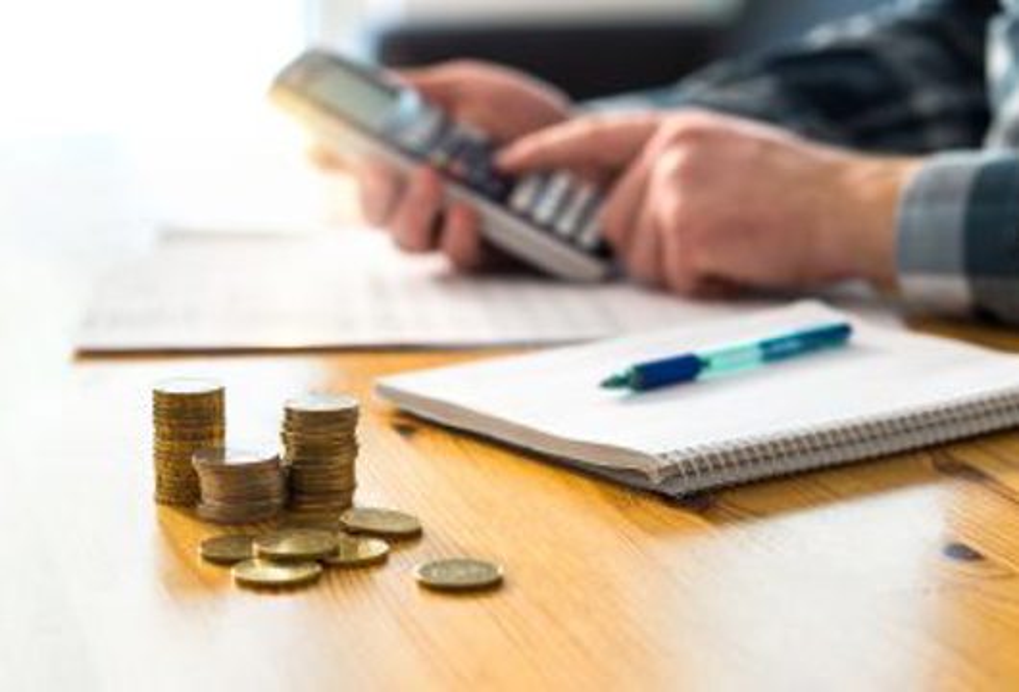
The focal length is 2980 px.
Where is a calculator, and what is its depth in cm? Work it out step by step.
Pixel: (454, 150)
Opposite edges: (289, 66), (612, 266)
Apparent size = √((612 − 289)² + (266 − 66)²) = 380 px
True size ≈ 16.0 cm
Depth = focal length × true size / apparent size = 2980 × 16.0 / 380 = 125.5 cm
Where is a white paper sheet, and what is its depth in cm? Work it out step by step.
Pixel: (354, 298)
Opposite edges: (95, 293), (758, 304)
Apparent size = √((758 − 95)² + (304 − 293)²) = 663 px
True size ≈ 26.2 cm
Depth = focal length × true size / apparent size = 2980 × 26.2 / 663 = 117.8 cm
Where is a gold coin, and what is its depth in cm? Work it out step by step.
Pixel: (458, 573)
Opposite edges: (414, 573), (500, 573)
Apparent size = 500 − 414 = 86 px
True size ≈ 2.4 cm
Depth = focal length × true size / apparent size = 2980 × 2.4 / 86 = 83.2 cm
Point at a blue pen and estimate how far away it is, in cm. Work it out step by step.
Pixel: (729, 358)
Opposite edges: (602, 385), (850, 331)
Apparent size = √((850 − 602)² + (385 − 331)²) = 254 px
True size ≈ 8.5 cm
Depth = focal length × true size / apparent size = 2980 × 8.5 / 254 = 99.7 cm
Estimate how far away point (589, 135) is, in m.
1.262
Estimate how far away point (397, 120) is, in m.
1.268
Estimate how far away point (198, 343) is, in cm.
108.8
